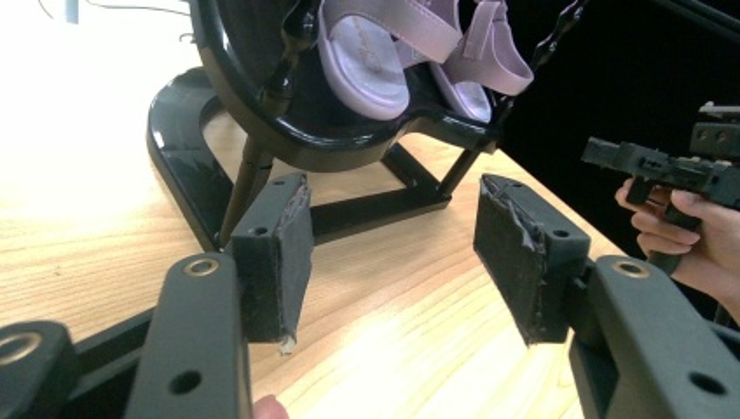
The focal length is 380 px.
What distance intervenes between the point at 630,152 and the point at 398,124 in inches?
9.04

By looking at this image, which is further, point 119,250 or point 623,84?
point 623,84

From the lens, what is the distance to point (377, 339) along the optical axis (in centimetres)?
24.5

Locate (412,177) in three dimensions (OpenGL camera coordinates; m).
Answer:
(0.046, 0.035, -0.409)

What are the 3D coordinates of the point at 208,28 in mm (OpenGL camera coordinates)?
(-76, 85, -176)

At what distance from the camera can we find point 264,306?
0.269 ft

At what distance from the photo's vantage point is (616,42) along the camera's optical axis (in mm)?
1070

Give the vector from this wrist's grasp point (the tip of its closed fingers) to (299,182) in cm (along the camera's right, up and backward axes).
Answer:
(-2.9, 0.9, 0.8)

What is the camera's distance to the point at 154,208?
0.24 meters

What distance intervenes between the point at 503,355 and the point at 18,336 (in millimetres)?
290

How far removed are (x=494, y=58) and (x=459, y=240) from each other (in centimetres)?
17.4

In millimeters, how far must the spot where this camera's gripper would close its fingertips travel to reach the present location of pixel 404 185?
300

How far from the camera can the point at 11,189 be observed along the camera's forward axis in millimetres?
209

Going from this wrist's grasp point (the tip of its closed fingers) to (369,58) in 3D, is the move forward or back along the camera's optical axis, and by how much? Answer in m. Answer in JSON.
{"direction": "forward", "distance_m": 0.096}

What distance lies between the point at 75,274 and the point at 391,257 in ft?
0.68

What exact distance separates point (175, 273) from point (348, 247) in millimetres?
228

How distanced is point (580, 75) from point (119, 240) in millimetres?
1286

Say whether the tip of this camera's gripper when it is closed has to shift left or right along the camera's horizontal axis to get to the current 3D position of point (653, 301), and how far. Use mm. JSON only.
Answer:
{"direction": "right", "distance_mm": 37}

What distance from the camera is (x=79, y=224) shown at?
21.1 cm

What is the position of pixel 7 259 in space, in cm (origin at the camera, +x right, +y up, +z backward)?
(-17.5, -2.4, -18.2)

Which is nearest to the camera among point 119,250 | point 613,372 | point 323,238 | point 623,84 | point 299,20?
point 613,372

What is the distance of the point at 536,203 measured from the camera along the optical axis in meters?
0.09

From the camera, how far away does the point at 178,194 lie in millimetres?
251

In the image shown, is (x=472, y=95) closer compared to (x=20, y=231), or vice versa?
(x=20, y=231)

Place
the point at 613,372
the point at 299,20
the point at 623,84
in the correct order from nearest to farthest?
the point at 613,372
the point at 299,20
the point at 623,84

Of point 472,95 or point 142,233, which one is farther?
point 472,95

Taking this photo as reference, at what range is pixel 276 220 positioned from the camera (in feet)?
0.27
